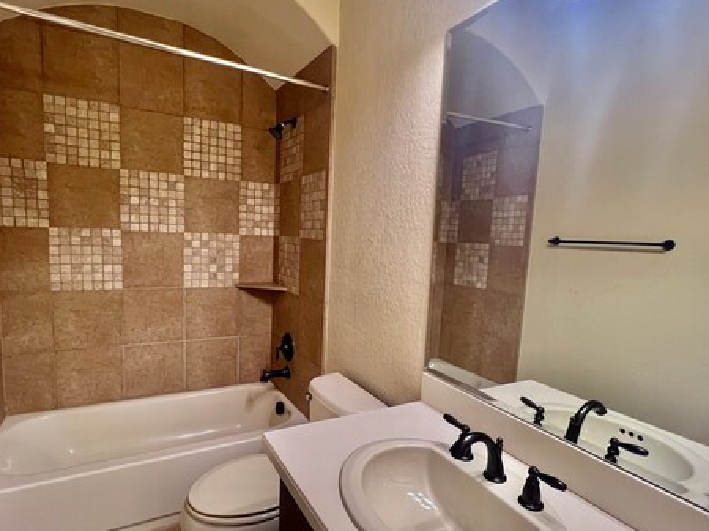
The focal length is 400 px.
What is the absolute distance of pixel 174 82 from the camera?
219 cm

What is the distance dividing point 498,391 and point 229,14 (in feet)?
6.92

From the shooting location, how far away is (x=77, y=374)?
6.76ft

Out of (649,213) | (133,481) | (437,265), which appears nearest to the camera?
(649,213)

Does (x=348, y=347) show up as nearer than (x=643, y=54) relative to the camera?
No

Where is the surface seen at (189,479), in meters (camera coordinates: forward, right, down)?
(1.75, -0.77, 1.00)

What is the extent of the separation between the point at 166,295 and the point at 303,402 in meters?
1.01

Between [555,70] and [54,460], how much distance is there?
2.70m

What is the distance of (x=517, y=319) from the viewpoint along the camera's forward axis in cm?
116

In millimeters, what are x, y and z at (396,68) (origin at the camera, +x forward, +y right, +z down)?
(1503, 147, -718)

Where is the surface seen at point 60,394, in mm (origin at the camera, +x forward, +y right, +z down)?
(2027, -1592, 703)

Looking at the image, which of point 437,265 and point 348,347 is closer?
point 437,265

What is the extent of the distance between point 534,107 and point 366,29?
0.86 m

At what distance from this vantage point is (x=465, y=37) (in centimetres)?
127

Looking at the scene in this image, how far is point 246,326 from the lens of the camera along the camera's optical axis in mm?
2498

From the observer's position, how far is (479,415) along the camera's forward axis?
1.11 meters

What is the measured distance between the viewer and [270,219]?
253cm

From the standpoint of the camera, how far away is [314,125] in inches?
80.9

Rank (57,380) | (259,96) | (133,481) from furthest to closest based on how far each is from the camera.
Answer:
(259,96) → (57,380) → (133,481)

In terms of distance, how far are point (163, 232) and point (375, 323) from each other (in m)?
1.40

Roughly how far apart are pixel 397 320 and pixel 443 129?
2.22 feet

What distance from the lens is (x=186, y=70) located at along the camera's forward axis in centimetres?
222

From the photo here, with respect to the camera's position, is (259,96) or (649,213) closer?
(649,213)
